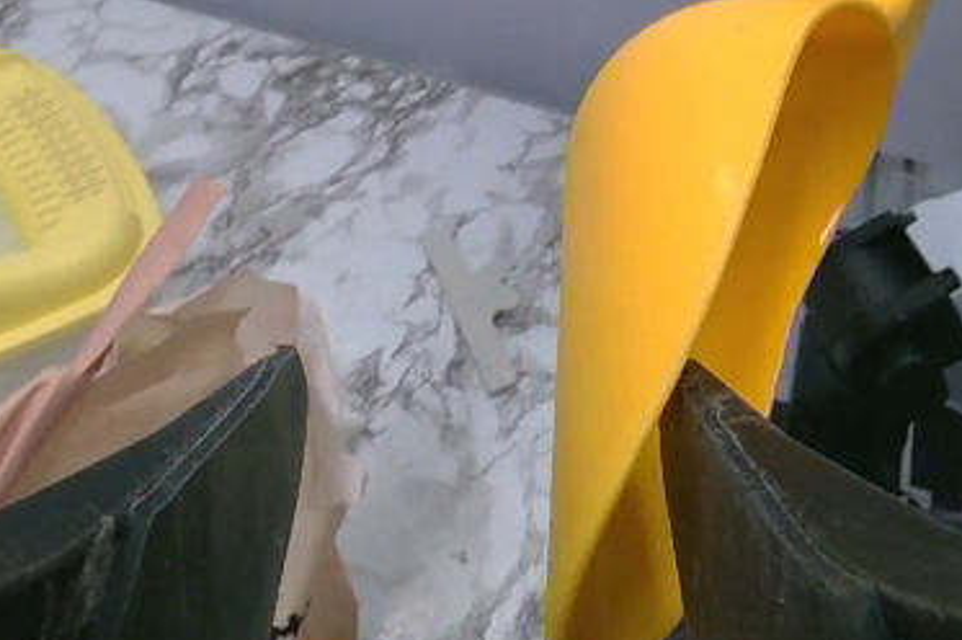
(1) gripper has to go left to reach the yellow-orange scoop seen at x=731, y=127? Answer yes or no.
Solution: no
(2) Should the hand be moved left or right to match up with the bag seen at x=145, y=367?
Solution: left
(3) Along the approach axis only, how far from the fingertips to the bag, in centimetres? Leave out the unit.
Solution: 7.4
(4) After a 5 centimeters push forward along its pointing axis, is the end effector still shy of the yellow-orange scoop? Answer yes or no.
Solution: no
